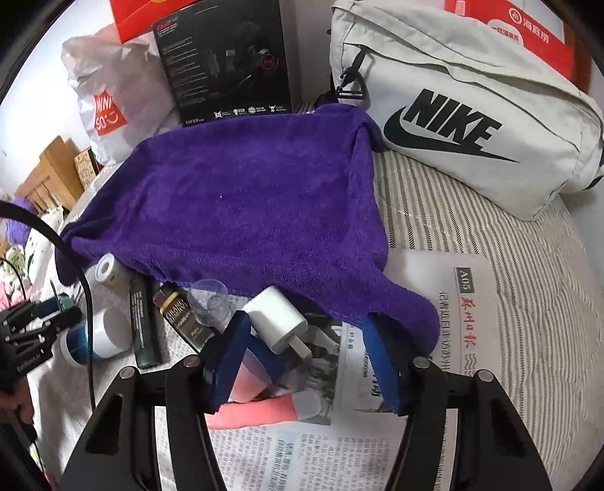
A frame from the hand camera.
<question>If a tool sweeps the pink tube @ (257, 414) rightward in the camera image, does the pink tube @ (257, 414) get closer to the dark tube @ (142, 325)?</question>
<answer>no</answer>
<question>If the image were rotated 180 degrees in its own plane, which side of the dark tube @ (142, 325) would the white plug charger be on, left or right?</question>
<answer>left</answer>
<question>If this photo were printed on thin paper, held up to a light and viewed from the back, on which side would the grey Nike bag @ (472, 125) be: right or left?</question>
<answer>left</answer>
<question>If the white plug charger is tapped gently on its right side as the camera sees it, so it shifts a bit, are the brown bottle @ (181, 317) and the white plug charger closer together or further apart afterwards?</question>
<answer>closer together</answer>
